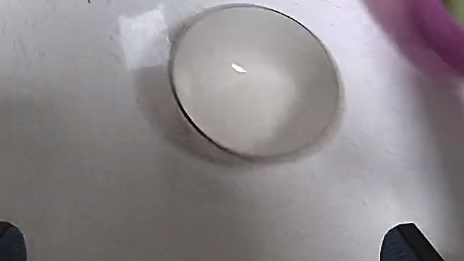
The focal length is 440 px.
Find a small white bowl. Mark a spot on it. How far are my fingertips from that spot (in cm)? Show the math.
Where the fingertips would meet: pixel (207, 228), depth ≈ 13.1 cm
Small white bowl: pixel (256, 82), depth ≈ 34.1 cm
Forward = object depth - fingertip depth = 34.1 - 13.1 = 21.0 cm
Right of the fingertips ≈ 3.8 cm
Down from the fingertips ≈ -5.9 cm
Total distance = √(forward² + right² + down²) = √(21.0² + 3.8² + (-5.9)²) = 22.1 cm
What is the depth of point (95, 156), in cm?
28.9
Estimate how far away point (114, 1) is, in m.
0.353
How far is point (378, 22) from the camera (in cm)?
40.7
